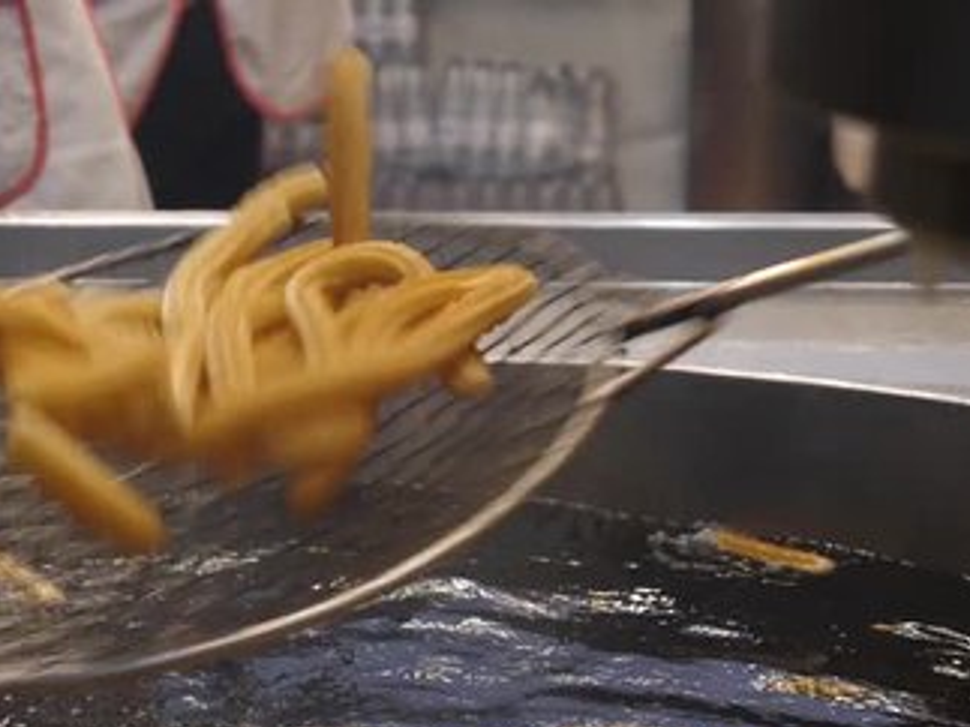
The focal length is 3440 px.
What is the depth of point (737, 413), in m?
1.431
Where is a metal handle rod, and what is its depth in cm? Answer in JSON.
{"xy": [740, 295], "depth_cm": 100.6}
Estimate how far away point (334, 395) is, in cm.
102.5
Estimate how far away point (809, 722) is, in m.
1.228
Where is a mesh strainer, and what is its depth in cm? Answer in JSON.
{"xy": [217, 557], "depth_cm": 118.0}
